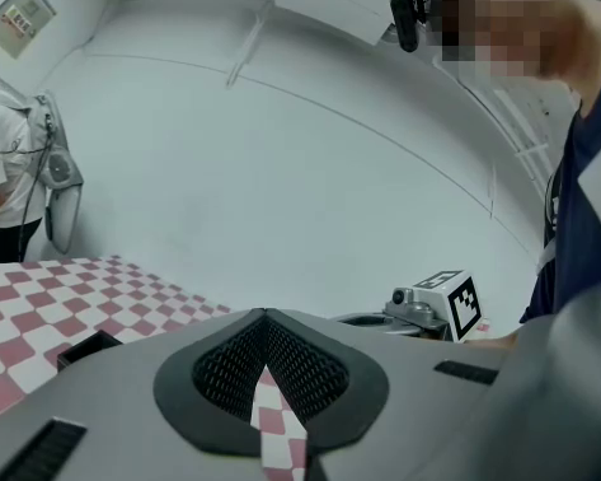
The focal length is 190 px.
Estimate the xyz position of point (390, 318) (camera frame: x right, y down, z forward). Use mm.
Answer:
(113, 98, 232)

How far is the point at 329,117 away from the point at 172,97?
3.448 ft

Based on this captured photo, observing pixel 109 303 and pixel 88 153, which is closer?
pixel 109 303

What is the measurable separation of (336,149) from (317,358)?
1220mm

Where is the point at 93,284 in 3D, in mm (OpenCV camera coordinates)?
(-752, 202, 468)

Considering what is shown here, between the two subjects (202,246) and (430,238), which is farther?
(430,238)

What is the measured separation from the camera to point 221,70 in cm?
90.8

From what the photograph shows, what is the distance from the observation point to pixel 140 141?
806 millimetres

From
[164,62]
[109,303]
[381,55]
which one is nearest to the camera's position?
[109,303]

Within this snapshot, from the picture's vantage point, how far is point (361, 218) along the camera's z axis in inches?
45.71

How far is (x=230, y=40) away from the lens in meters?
0.904

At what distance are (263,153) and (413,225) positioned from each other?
1.097 metres

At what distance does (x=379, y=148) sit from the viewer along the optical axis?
46.90 inches

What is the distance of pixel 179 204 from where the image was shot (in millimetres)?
895

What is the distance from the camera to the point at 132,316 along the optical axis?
481mm

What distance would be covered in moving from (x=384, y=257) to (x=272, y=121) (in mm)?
1091

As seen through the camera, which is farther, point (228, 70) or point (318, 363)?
point (228, 70)

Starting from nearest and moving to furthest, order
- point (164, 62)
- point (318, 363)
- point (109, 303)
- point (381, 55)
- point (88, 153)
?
point (318, 363) < point (109, 303) < point (88, 153) < point (164, 62) < point (381, 55)

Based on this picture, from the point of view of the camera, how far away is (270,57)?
3.249ft

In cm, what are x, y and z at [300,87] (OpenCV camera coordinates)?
(3.8, -101.2, 104.5)

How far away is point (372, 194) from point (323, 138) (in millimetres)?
467

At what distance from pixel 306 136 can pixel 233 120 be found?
0.461 meters

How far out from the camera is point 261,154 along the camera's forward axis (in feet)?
3.269
